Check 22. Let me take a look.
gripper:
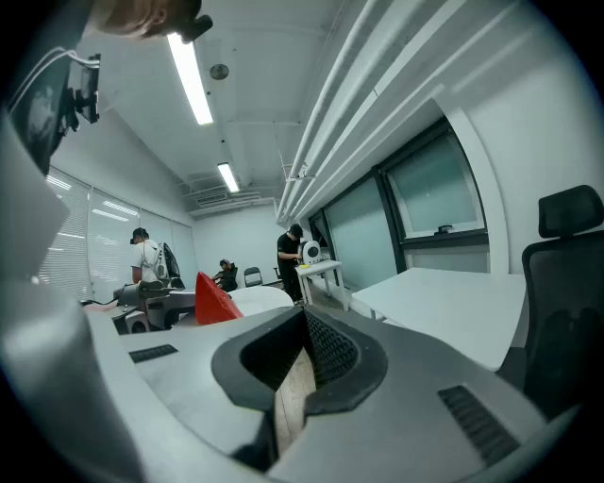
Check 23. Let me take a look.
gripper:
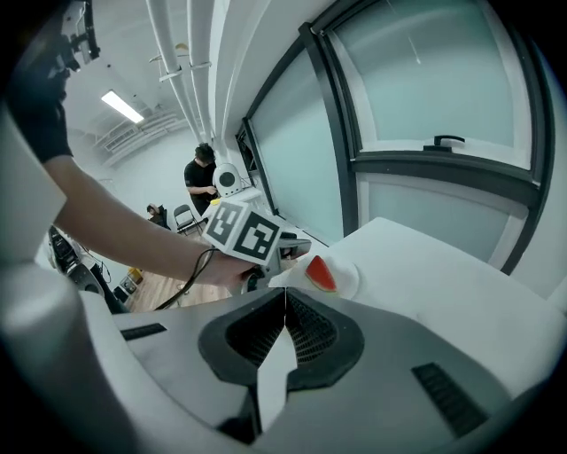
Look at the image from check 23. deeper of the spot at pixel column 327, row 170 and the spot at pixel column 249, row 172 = spot at pixel column 249, row 172
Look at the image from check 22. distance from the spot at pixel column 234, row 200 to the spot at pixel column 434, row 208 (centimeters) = 445
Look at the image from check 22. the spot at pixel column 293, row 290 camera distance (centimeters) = 264
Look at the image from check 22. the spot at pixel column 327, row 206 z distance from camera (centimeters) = 275
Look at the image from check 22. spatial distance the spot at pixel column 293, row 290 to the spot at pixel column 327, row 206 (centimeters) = 177
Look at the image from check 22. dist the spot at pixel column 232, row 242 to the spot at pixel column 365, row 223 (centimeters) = 379
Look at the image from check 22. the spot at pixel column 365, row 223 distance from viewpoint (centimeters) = 188
